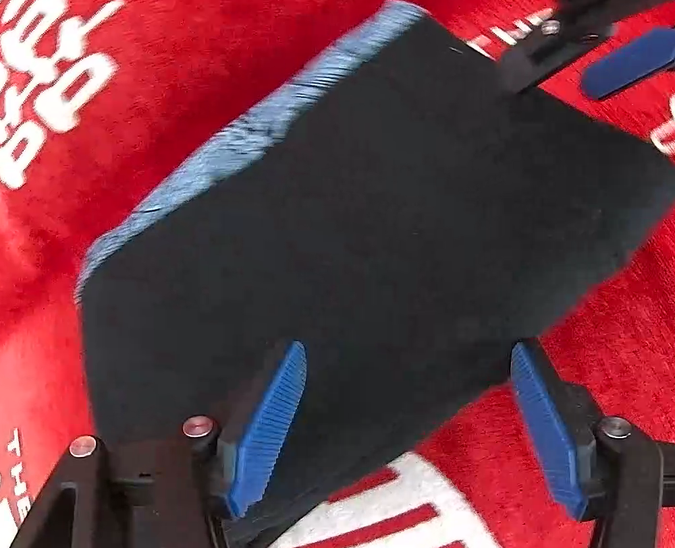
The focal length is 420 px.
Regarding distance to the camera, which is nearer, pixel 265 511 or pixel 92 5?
pixel 265 511

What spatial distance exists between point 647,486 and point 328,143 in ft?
0.571

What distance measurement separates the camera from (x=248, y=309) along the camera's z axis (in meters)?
0.175

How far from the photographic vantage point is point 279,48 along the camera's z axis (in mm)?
250

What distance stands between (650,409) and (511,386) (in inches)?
2.68

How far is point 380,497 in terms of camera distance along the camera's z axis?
18.1 centimetres

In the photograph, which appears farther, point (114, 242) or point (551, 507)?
point (114, 242)

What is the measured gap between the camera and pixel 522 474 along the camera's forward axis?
0.159 metres

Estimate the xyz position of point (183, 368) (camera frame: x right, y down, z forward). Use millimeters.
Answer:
(-71, 43, 178)

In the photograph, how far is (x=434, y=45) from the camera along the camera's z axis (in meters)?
0.175

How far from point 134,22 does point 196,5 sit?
0.135ft

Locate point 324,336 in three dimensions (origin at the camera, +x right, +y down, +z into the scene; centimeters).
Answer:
(-0.5, 2.4, 15.7)

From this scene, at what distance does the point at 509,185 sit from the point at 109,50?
24.5cm

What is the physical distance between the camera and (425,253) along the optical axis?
0.495ft

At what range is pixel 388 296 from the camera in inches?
5.99

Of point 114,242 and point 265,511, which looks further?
point 114,242

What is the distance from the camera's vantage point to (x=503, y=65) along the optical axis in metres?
0.128

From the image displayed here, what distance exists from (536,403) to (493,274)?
5.7 cm

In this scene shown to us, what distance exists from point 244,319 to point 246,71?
178mm

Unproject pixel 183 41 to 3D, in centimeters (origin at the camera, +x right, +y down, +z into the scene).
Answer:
(-10.3, -14.1, 22.1)

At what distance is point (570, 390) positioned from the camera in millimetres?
84
